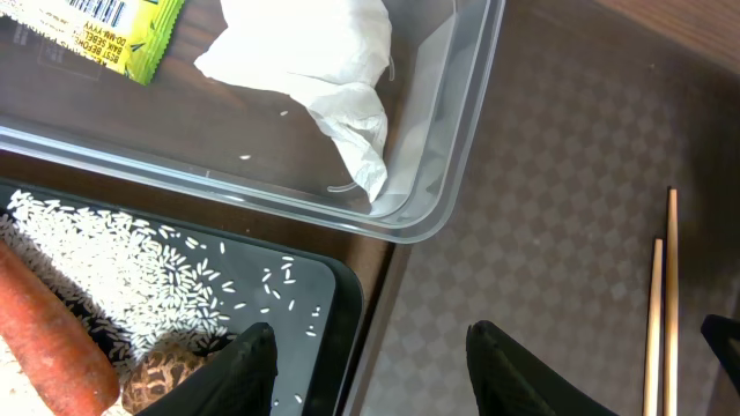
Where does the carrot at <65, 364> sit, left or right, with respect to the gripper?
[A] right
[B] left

B

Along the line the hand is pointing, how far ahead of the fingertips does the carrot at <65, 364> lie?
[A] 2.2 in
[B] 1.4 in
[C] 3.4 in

A

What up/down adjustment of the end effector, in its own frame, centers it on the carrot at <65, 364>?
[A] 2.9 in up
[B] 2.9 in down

B

